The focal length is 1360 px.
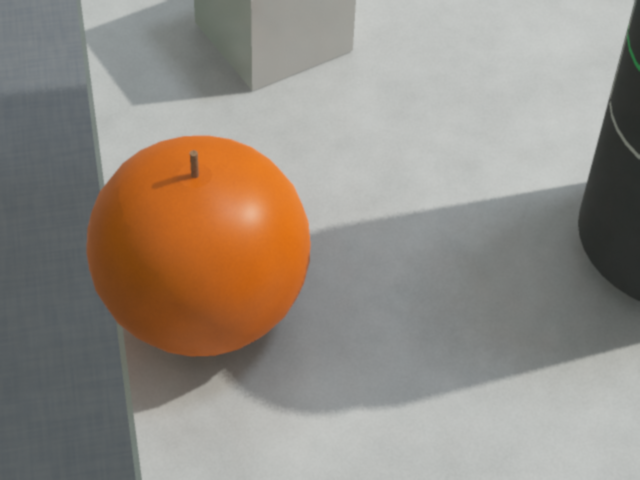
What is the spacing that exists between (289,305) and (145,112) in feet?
0.443

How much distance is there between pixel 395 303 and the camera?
19.13 inches

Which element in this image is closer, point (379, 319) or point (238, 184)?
point (238, 184)

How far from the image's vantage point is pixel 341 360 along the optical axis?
46.9 centimetres

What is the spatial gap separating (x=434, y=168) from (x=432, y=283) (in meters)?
0.057

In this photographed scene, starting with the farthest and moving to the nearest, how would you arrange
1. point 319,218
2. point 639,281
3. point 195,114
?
point 195,114
point 319,218
point 639,281

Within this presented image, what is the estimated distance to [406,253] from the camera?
0.501m

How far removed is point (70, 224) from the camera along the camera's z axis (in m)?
1.301

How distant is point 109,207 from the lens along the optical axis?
434 millimetres

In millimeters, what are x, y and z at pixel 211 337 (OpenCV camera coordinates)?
(-35, 31, 434)

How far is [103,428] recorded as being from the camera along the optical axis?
3.793ft

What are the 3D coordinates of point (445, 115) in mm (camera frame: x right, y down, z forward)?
(50, -50, 548)

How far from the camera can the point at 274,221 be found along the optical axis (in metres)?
0.432

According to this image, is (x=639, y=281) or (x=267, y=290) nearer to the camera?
(x=267, y=290)

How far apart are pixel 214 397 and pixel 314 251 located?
7.3 centimetres

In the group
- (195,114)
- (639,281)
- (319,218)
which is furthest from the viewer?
(195,114)

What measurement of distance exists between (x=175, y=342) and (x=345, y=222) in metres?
0.100

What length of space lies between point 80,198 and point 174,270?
3.027 ft

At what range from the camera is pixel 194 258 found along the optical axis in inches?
16.53

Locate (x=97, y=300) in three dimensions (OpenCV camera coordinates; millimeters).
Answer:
(-203, 55, 1243)

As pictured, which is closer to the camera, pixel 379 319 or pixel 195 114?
pixel 379 319

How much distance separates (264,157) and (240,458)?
9.9 cm

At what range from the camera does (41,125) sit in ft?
4.543
